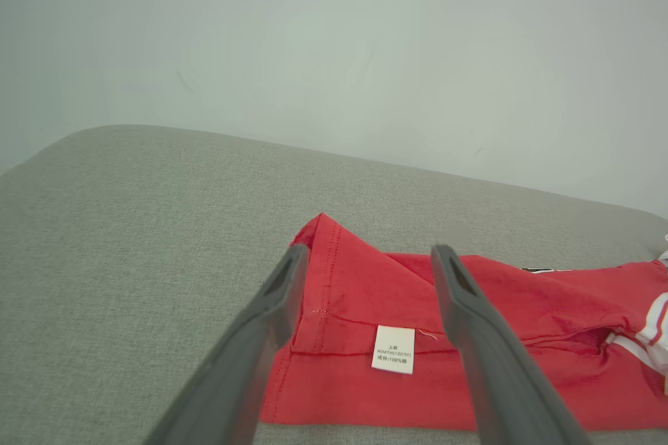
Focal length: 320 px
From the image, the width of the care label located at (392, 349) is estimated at 1.0 inches.
